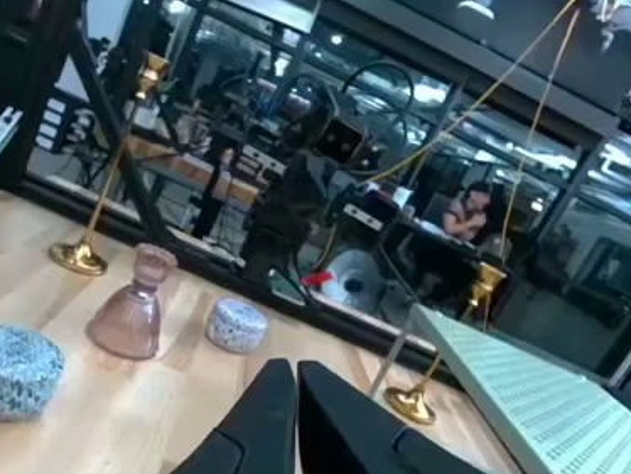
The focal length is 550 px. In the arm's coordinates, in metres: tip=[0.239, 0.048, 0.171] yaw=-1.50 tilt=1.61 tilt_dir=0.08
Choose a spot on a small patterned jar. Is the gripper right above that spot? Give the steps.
Small patterned jar: pixel (10, 365)
Where the gripper would land: below the image
Gap right in the image ≈ -0.113 m
Gap up in the image ≈ 0.205 m
Image right, in the arm's axes = (cos(yaw), sin(yaw)) = (cos(-1.50), sin(-1.50)) = (0.071, -0.997)
Image up, in the arm's axes = (-sin(yaw), cos(yaw)) = (0.997, 0.071)
Move = gap right × image right + gap up × image up = -0.113 × (0.071, -0.997) + 0.205 × (0.997, 0.071) = (0.196, 0.127) m
Goal = tip + move = (0.239, 0.048) + (0.196, 0.127) = (0.435, 0.175) m
Distance to move = √(0.196² + 0.127²) = 0.234 m
Lined up (within 0.02 m)? 0.234 ≥ 0.02, so no
